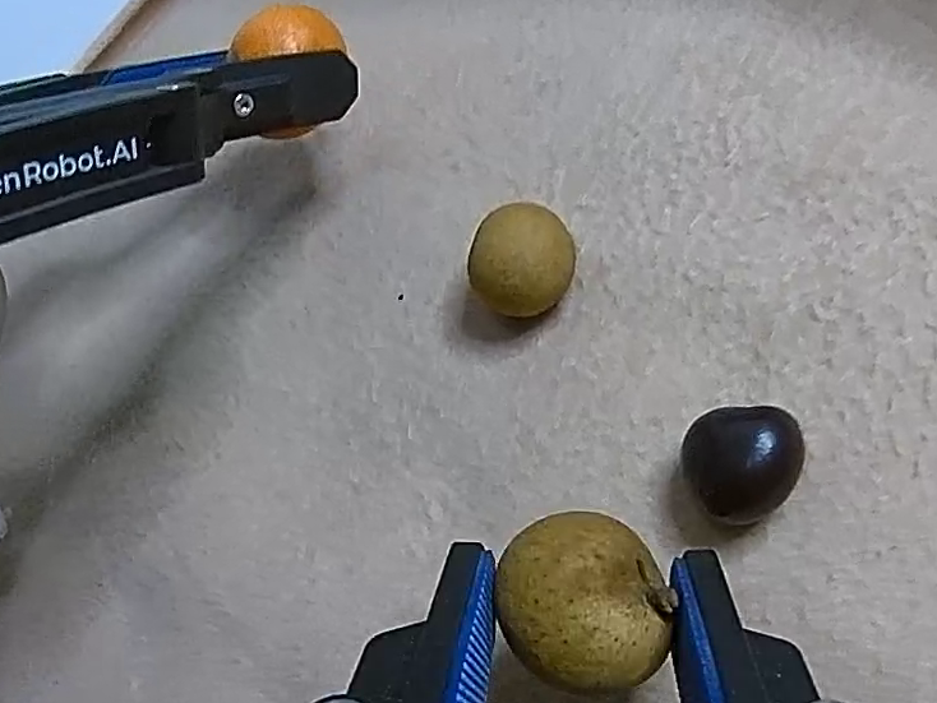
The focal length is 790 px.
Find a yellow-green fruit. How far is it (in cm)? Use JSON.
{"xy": [585, 605], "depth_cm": 11.1}
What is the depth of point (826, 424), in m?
0.154
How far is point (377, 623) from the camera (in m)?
0.164
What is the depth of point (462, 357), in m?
0.185
